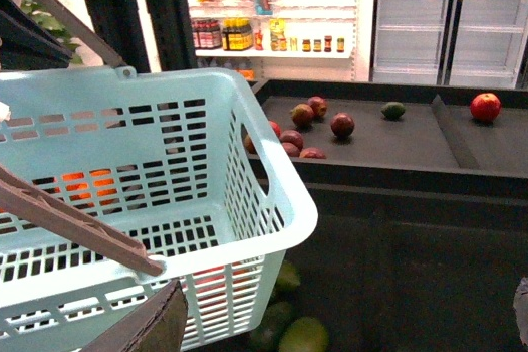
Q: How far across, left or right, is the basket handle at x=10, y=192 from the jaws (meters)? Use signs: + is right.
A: -0.154
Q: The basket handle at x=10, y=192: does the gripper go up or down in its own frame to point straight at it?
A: down
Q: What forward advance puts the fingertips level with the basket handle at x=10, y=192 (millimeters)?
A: 93
